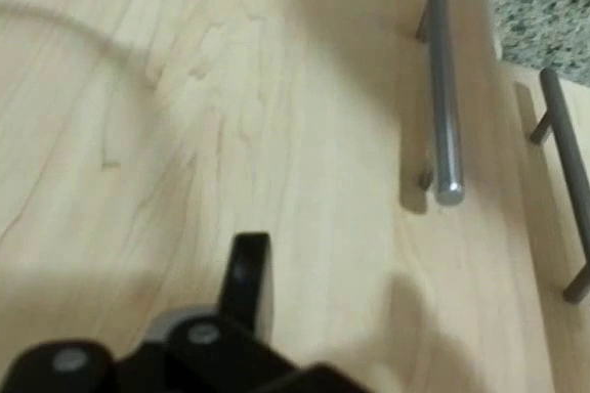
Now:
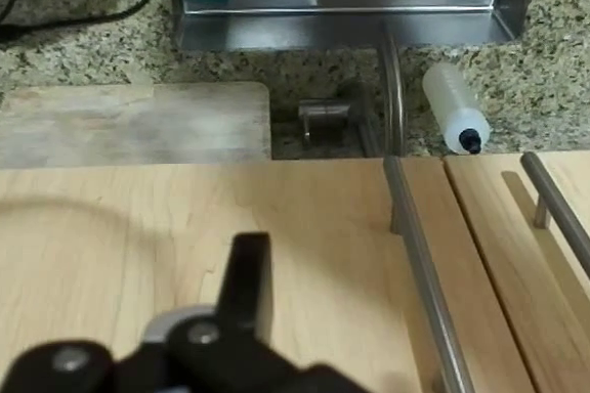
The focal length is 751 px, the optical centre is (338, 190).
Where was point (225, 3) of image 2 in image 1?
out of view
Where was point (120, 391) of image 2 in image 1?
on the gripper
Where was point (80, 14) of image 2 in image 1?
out of view
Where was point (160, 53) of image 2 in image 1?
out of view
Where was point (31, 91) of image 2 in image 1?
out of view
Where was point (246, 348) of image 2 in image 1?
on the gripper
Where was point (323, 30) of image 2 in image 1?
out of view
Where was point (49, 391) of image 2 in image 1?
on the gripper
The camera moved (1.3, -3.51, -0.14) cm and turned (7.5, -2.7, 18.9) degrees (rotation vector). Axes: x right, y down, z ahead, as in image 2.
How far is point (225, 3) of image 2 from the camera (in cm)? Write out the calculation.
Same point in image 1: out of view, so can't triangulate
Estimated depth ~ 119.3 cm
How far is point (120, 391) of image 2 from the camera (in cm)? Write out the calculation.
Same point in image 1: it moves with the camera, so can't triangulate
Estimated depth ~ 11.0 cm
